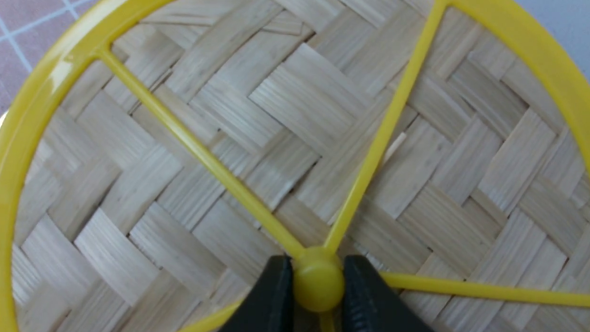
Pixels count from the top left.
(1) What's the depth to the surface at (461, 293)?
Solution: 126 mm
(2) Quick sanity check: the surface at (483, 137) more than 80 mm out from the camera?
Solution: Yes
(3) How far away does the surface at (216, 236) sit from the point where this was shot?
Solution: 132 mm
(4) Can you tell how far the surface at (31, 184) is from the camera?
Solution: 139 mm
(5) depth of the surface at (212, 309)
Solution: 123 mm
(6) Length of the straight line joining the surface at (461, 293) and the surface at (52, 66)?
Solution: 144 mm
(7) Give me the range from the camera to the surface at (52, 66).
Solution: 140 mm
